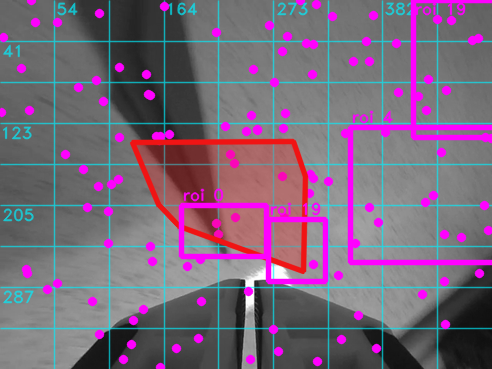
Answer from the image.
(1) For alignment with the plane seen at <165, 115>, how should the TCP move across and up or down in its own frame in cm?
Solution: 5.4 cm left and 2.6 cm up should do it.
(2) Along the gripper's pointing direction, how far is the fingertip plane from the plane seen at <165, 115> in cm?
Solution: 11.9 cm or so.
